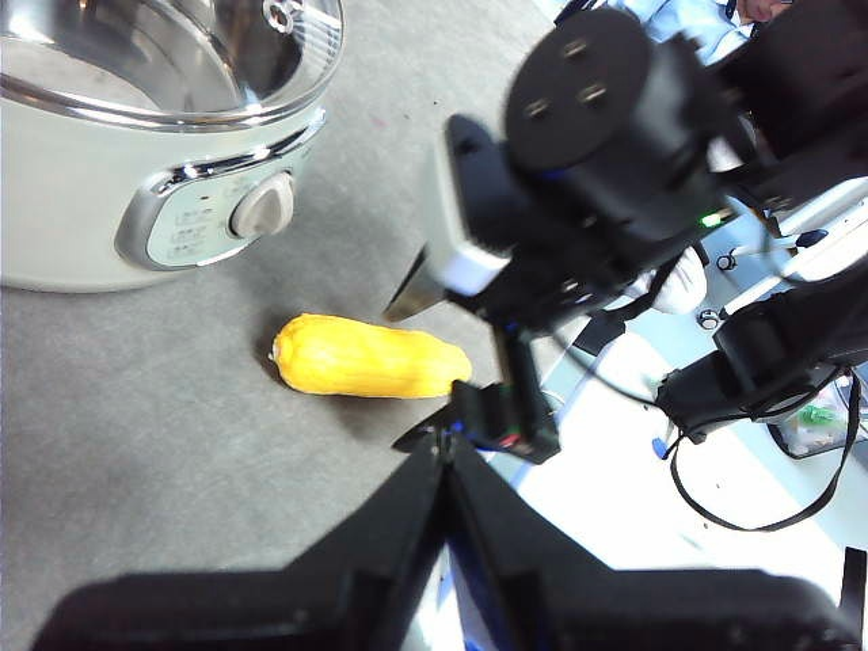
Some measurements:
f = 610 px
Q1. If x were measured rightward from the left edge, which of the pot at (164,204) and the image centre would have the higher x, the centre or the object? Format: JSON
A1. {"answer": "the centre"}

Q2. After applying np.flipud to the image, which would appear lower, the lid or the corn? Format: JSON
A2. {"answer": "the lid"}

Q3. Scrolling through this picture from its lower end, which of the corn or the lid do you come across first? Format: JSON
A3. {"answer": "the corn"}

Q4. A tight bounding box around the lid must grow to also include the corn. Which side edge has to be pushed outward, the right or left one? Format: JSON
A4. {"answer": "right"}

Q5. If you average the pixel positions of the lid and the corn, is the result to the right or left of the corn? Format: JSON
A5. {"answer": "left"}

Q6. If the camera pans left, does the pot at (164,204) leave the frame later or earlier than whatever is at the centre right now? Format: JSON
A6. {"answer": "later"}

